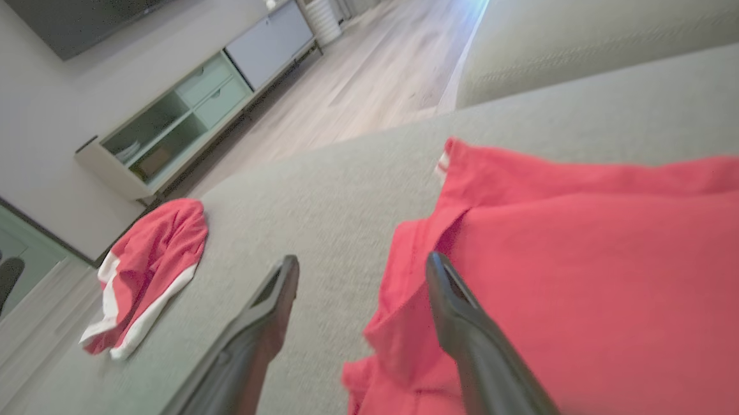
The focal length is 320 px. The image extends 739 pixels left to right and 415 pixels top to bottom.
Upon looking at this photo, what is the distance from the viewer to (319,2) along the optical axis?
289.3cm

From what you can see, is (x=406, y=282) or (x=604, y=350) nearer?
(x=604, y=350)

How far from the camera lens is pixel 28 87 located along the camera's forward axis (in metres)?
1.517

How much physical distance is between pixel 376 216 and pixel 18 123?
2.197m

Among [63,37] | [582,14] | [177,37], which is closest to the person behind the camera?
[582,14]

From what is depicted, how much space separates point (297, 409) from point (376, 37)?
8.565 feet

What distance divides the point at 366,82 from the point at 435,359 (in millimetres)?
1810

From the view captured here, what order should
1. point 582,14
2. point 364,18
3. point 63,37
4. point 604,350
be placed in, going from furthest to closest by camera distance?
1. point 364,18
2. point 63,37
3. point 582,14
4. point 604,350

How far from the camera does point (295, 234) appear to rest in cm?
27.0

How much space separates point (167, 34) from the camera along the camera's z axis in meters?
2.105

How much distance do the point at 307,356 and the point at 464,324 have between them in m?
0.124

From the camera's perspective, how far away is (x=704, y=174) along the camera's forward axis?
4.72 inches

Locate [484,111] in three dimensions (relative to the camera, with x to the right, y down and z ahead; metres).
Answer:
(0.102, -0.085, 0.292)

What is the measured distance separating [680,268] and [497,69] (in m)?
0.403

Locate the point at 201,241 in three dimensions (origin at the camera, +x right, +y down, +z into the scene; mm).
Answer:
(-191, 39, 348)

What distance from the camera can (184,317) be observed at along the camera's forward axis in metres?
0.262

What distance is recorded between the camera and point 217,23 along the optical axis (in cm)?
240.3

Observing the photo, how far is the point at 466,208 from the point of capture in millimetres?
139

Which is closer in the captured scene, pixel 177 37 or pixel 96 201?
pixel 96 201

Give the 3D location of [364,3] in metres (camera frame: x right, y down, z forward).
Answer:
(-0.060, -2.112, 3.445)

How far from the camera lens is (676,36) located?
0.326 m

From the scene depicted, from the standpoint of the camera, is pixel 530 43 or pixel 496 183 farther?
pixel 530 43
